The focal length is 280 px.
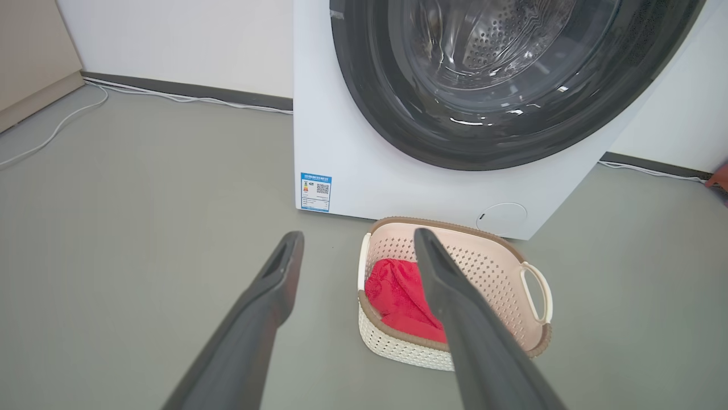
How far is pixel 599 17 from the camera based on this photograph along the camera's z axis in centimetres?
40.4

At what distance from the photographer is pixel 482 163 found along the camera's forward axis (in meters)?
0.55

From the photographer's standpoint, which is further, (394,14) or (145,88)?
(145,88)

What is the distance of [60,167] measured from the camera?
0.80 meters

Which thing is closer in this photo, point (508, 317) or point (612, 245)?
point (508, 317)

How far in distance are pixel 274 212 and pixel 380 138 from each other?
0.39 meters

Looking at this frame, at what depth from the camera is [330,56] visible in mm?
488

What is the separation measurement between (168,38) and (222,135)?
19.85 inches

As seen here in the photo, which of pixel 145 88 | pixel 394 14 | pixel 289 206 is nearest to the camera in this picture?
pixel 394 14

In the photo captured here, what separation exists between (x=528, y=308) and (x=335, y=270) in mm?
412

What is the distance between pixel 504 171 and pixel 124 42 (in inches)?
61.49

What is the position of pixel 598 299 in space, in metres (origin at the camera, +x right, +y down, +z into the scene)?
(0.627, 0.225, 0.720)

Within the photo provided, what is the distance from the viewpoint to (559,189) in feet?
2.04

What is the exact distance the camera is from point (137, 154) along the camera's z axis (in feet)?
2.93

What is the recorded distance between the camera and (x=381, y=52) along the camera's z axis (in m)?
0.45

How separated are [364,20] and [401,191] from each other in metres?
0.36

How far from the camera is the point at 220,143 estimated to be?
101.4 centimetres

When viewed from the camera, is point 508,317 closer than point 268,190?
Yes

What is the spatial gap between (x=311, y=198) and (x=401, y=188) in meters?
0.24

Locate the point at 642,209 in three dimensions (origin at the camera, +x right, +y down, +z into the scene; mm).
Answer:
(1120, -26, 1069)

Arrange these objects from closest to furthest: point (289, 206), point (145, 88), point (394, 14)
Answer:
point (394, 14), point (289, 206), point (145, 88)

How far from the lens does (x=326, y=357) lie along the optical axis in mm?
524

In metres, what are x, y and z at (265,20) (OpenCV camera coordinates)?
(-0.369, -0.737, 1.033)
